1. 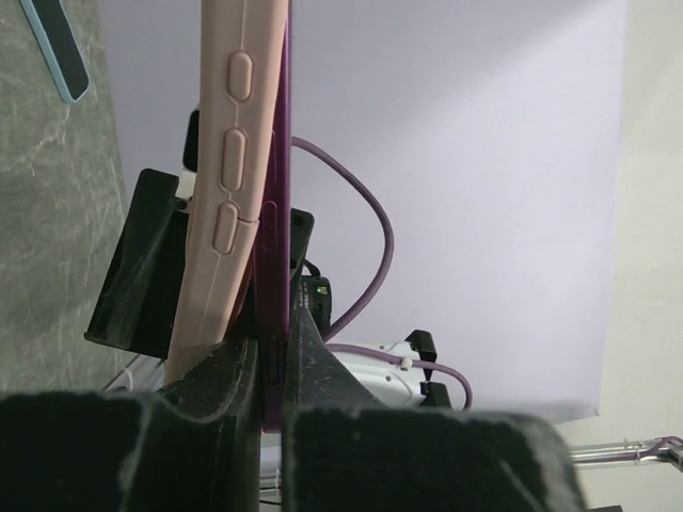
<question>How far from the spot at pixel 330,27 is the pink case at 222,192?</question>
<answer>75.8 cm.</answer>
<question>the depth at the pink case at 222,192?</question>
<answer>8.9 cm.</answer>
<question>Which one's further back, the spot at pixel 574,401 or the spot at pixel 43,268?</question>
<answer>The spot at pixel 574,401.</answer>
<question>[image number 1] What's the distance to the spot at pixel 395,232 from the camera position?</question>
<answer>83.5 cm.</answer>
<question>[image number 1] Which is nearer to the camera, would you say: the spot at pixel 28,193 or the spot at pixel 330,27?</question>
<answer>The spot at pixel 28,193.</answer>
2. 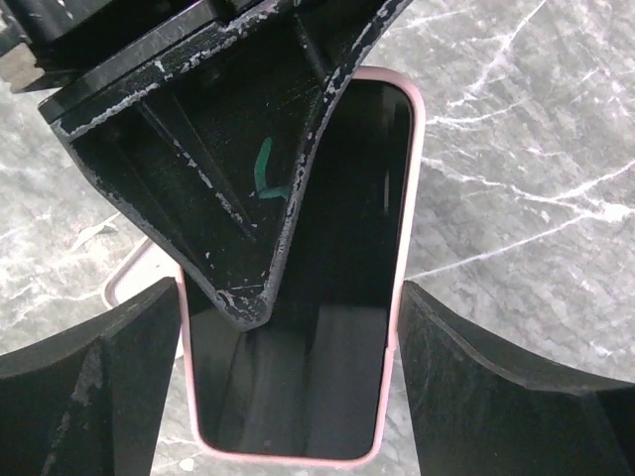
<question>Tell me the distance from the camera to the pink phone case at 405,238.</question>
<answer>14.1 cm.</answer>
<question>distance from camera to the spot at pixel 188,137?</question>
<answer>10.5 cm.</answer>
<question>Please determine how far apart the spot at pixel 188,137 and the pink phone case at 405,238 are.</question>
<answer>7.5 cm.</answer>
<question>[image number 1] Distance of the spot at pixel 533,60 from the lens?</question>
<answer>81.4 cm.</answer>
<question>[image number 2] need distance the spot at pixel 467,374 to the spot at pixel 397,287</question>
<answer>6.6 cm.</answer>
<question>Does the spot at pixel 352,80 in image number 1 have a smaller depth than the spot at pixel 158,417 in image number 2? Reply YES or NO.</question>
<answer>NO.</answer>
